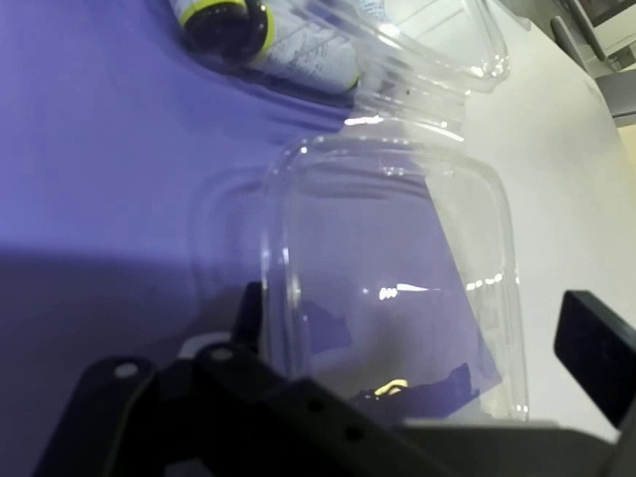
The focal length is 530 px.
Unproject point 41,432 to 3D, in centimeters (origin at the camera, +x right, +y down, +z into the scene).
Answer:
(-5.8, 4.1, 11.2)

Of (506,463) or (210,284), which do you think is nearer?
(506,463)

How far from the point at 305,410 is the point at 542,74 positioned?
63.1cm

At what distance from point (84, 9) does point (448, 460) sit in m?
0.159

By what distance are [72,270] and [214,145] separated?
69 millimetres

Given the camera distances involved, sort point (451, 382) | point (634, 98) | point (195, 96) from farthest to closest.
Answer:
point (634, 98), point (451, 382), point (195, 96)

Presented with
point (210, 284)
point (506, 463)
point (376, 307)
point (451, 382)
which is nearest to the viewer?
point (506, 463)

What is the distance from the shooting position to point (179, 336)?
0.145 meters

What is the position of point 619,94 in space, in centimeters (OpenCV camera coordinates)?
(74.8, -35.8, 133.6)

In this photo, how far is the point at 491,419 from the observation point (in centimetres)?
25.0

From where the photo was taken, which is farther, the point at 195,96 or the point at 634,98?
the point at 634,98

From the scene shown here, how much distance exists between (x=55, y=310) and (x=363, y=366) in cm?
11.0

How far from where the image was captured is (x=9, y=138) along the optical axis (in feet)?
0.430

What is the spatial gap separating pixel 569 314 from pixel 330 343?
0.253ft

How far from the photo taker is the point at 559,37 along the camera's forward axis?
119.8 cm

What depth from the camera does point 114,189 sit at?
0.147 metres

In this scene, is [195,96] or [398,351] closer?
[195,96]

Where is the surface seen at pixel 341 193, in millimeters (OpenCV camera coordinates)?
(10, -19, 227)

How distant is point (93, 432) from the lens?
0.293ft

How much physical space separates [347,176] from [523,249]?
0.607ft

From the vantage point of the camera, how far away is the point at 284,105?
8.65 inches

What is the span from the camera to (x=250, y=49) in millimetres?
193

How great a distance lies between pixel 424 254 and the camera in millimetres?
260
